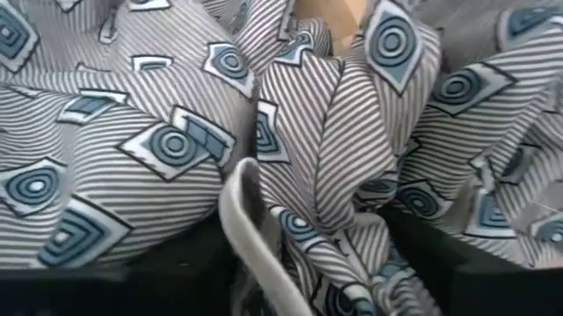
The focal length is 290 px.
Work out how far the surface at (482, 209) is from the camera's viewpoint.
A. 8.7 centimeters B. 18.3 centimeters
A
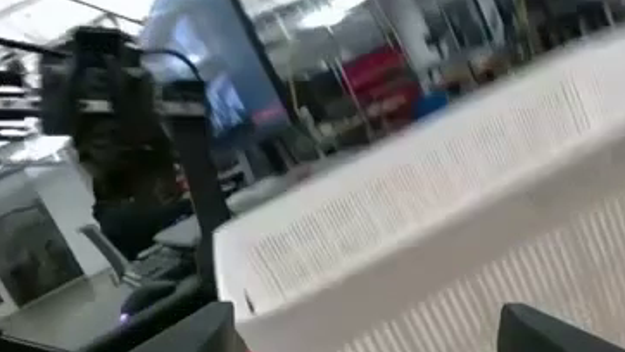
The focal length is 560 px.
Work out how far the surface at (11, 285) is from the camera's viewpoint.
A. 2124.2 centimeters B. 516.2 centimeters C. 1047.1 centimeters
B
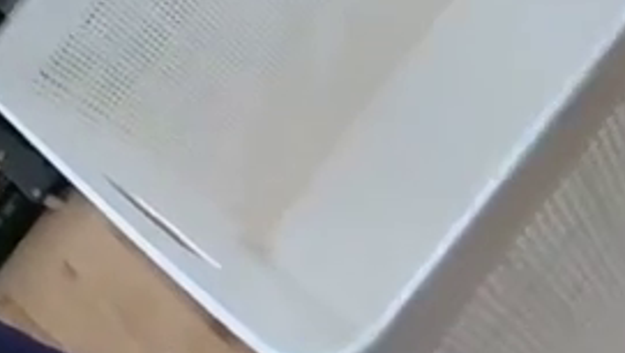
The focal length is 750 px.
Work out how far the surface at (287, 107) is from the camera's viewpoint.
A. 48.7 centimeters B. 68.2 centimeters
A
